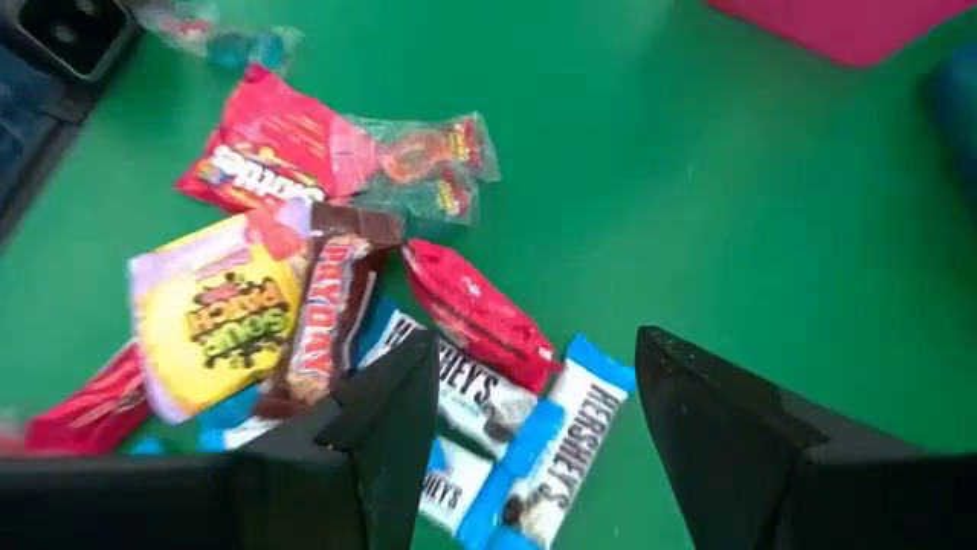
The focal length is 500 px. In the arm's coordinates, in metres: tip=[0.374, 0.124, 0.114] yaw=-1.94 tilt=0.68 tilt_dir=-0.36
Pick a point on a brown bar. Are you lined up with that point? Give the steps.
Brown bar: pixel (324, 312)
Going straight down, the gripper lands at: (513, 398)
Gap right in the image ≈ -0.076 m
Gap up in the image ≈ 0.032 m
Image right, in the arm's axes = (cos(yaw), sin(yaw)) = (cos(-1.94), sin(-1.94)) = (-0.361, -0.933)
Image up, in the arm's axes = (-sin(yaw), cos(yaw)) = (0.933, -0.361)
Move = gap right × image right + gap up × image up = -0.076 × (-0.361, -0.933) + 0.032 × (0.933, -0.361) = (0.057, 0.059) m
Goal = tip + move = (0.374, 0.124) + (0.057, 0.059) = (0.431, 0.183) m
Length of the move = √(0.057² + 0.059²) = 0.082 m
Lined up (within 0.02 m)? 0.082 ≥ 0.02, so no
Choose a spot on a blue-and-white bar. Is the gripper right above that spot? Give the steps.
Blue-and-white bar: pixel (561, 436)
Going straight down, the gripper lands at: (513, 398)
Gap right in the image ≈ 0.020 m
Gap up in the image ≈ -0.015 m
Image right, in the arm's axes = (cos(yaw), sin(yaw)) = (cos(-1.94), sin(-1.94)) = (-0.361, -0.933)
Image up, in the arm's axes = (-sin(yaw), cos(yaw)) = (0.933, -0.361)
Move = gap right × image right + gap up × image up = 0.020 × (-0.361, -0.933) + (-0.015) × (0.933, -0.361) = (-0.021, -0.013) m
Goal = tip + move = (0.374, 0.124) + (-0.021, -0.013) = (0.353, 0.111) m
Length of the move = √((-0.021)² + (-0.013)²) = 0.025 m
Lined up (within 0.02 m)? 0.025 ≥ 0.02, so no
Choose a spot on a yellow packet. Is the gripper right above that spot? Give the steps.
Yellow packet: pixel (208, 312)
Going straight down, the gripper lands at: (513, 398)
Gap right in the image ≈ -0.127 m
Gap up in the image ≈ 0.034 m
Image right, in the arm's axes = (cos(yaw), sin(yaw)) = (cos(-1.94), sin(-1.94)) = (-0.361, -0.933)
Image up, in the arm's axes = (-sin(yaw), cos(yaw)) = (0.933, -0.361)
Move = gap right × image right + gap up × image up = -0.127 × (-0.361, -0.933) + 0.034 × (0.933, -0.361) = (0.078, 0.106) m
Goal = tip + move = (0.374, 0.124) + (0.078, 0.106) = (0.452, 0.230) m
Length of the move = √(0.078² + 0.106²) = 0.132 m
Lined up (within 0.02 m)? 0.132 ≥ 0.02, so no
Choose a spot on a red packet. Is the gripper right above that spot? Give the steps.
Red packet: pixel (255, 158)
Going straight down, the gripper lands at: (513, 398)
Gap right in the image ≈ -0.120 m
Gap up in the image ≈ 0.109 m
Image right, in the arm's axes = (cos(yaw), sin(yaw)) = (cos(-1.94), sin(-1.94)) = (-0.361, -0.933)
Image up, in the arm's axes = (-sin(yaw), cos(yaw)) = (0.933, -0.361)
Move = gap right × image right + gap up × image up = -0.120 × (-0.361, -0.933) + 0.109 × (0.933, -0.361) = (0.145, 0.073) m
Goal = tip + move = (0.374, 0.124) + (0.145, 0.073) = (0.519, 0.197) m
Length of the move = √(0.145² + 0.073²) = 0.162 m
Lined up (within 0.02 m)? 0.162 ≥ 0.02, so no
